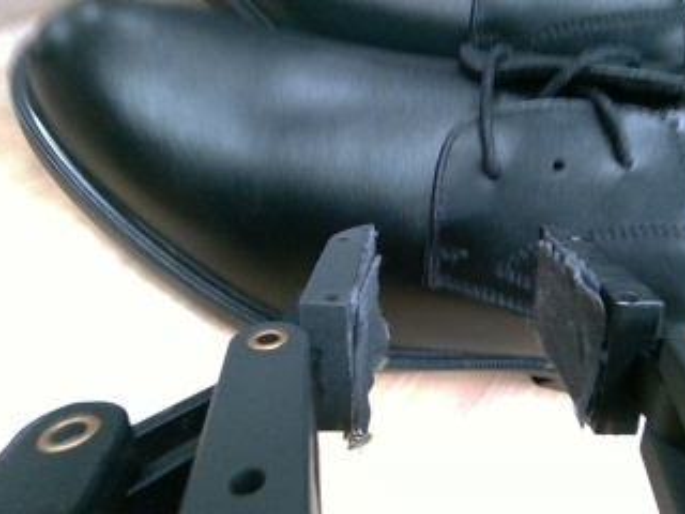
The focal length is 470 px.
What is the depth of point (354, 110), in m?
0.146
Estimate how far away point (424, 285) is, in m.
0.143
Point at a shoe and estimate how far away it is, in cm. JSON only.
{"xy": [236, 140], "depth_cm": 14.3}
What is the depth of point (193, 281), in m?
0.155
